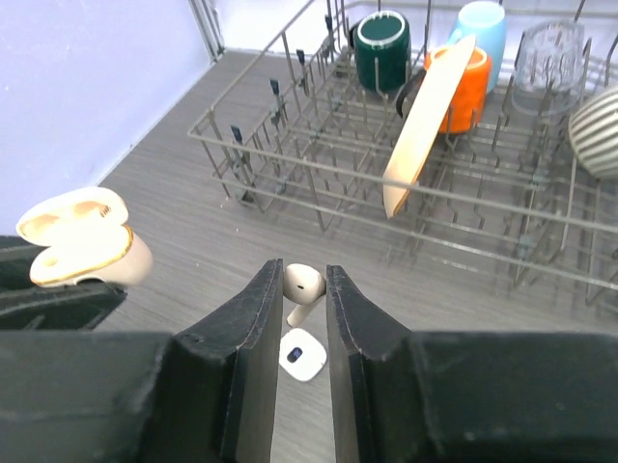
camera proximity the lid located at (63,217) vs the cream earbud located at (303,282): The cream earbud.
the lid located at (63,217) long side: 2 inches.
